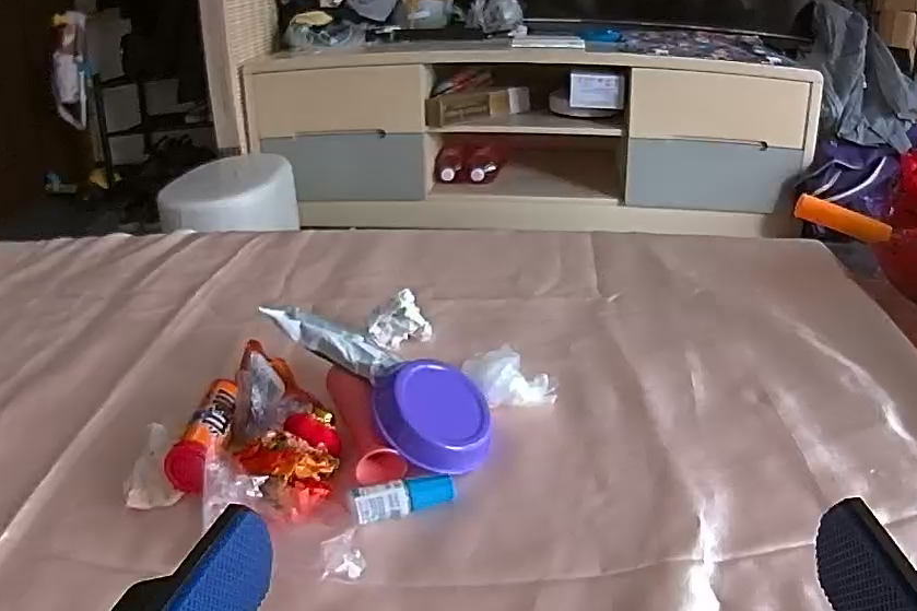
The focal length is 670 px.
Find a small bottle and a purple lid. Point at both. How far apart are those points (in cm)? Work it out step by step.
Small bottle: pixel (391, 501), depth ≈ 32.8 cm
Purple lid: pixel (434, 416), depth ≈ 36.0 cm
Offset in the image plane ≈ 4.3 cm
Depth offset = 36.0 - 32.8 = 3.2 cm
Total distance = √(offset in the image plane² + depth offset²) = √(4.3² + 3.2²) = 5.4 cm
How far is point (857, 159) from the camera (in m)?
1.531
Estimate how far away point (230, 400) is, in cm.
37.5
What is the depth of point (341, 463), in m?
0.351
